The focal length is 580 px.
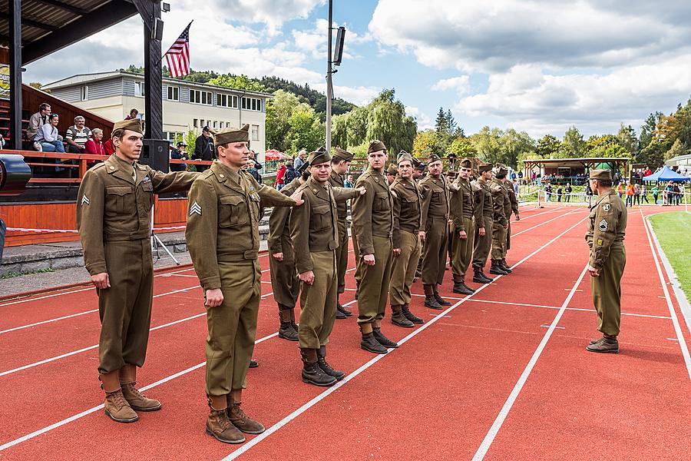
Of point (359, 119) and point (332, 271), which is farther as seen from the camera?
point (359, 119)

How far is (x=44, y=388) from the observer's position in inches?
202

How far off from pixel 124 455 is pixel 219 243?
5.07 ft

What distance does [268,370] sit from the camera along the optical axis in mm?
5734

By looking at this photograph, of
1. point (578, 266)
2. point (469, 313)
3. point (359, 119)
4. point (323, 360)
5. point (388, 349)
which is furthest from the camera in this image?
point (359, 119)

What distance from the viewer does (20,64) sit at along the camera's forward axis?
1280 centimetres

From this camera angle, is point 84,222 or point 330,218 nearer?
point 84,222

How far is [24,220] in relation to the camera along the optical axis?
11.8 meters

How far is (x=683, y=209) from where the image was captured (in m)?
33.3

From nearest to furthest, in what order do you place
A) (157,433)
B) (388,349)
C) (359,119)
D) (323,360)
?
(157,433) < (323,360) < (388,349) < (359,119)

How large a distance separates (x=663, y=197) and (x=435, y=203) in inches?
1449

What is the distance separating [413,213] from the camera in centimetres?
750

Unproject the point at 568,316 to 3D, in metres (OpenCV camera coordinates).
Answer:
(3.21, 1.24, 8.40)

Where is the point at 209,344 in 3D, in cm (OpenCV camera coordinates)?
(-97, 82, 419)

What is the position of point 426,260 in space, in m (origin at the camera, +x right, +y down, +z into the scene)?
(1.22, 0.45, 8.82)

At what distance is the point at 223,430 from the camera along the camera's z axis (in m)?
4.17

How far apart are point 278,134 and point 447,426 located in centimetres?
7700

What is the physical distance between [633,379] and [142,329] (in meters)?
4.62

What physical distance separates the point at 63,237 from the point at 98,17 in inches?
315

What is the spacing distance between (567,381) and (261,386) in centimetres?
291

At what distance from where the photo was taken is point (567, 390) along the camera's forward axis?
536 cm

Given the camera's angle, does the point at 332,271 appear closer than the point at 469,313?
Yes

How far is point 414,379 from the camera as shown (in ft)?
18.2
